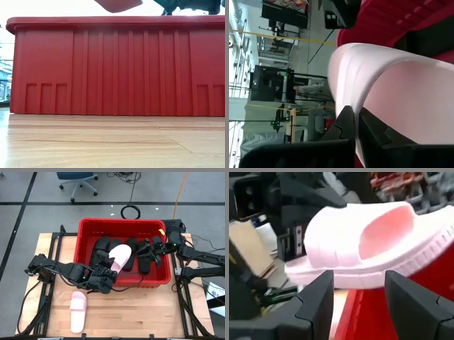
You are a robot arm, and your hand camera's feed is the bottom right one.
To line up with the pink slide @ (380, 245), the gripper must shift right.
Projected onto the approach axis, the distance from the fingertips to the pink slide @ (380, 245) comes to 7 cm.
